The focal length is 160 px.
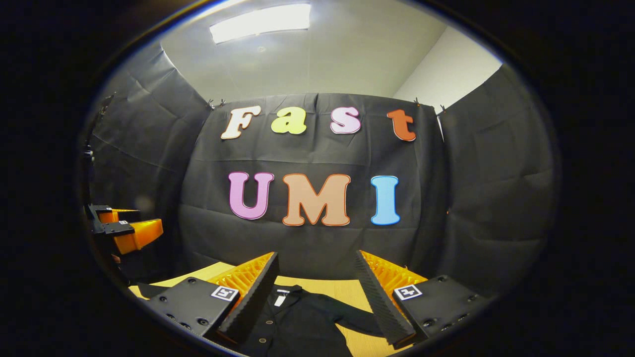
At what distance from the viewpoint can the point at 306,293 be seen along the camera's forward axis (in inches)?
20.46

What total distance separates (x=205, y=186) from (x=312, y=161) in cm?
75.9

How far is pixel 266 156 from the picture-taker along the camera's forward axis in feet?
3.15

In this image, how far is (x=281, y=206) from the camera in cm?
89.7

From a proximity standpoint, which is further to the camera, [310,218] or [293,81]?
[293,81]

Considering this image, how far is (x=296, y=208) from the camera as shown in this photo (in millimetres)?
889

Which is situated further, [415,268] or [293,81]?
[293,81]

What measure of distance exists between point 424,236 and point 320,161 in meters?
0.81

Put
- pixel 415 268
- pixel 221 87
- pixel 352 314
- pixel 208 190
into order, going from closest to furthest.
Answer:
pixel 352 314 < pixel 415 268 < pixel 208 190 < pixel 221 87

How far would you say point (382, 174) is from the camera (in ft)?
2.87

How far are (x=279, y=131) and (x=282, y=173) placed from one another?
0.34 m

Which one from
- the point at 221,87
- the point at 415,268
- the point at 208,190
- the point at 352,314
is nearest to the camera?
the point at 352,314

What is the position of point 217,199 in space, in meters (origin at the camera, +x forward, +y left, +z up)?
(0.934, 0.622, -0.041)

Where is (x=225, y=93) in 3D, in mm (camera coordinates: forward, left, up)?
(1906, 1440, 1868)

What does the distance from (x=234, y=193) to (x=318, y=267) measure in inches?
27.60

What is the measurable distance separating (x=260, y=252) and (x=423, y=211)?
1.00 meters

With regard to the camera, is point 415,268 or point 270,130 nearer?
point 415,268

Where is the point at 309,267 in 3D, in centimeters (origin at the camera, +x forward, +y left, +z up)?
(81.8, 2.2, -46.2)

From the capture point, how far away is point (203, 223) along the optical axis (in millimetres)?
918

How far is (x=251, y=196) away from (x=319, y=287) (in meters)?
0.67

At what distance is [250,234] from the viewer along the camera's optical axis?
34.70 inches

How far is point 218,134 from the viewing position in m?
1.03

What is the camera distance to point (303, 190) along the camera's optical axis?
0.90m
